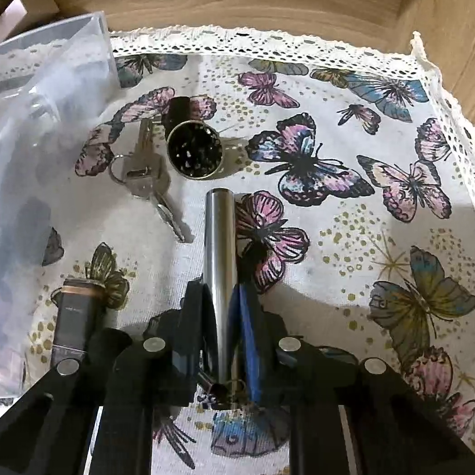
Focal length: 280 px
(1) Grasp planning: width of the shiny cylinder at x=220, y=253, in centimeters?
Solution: Roughly 1.4cm.
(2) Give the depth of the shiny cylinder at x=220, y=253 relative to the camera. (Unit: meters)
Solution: It's roughly 0.120m from the lens.
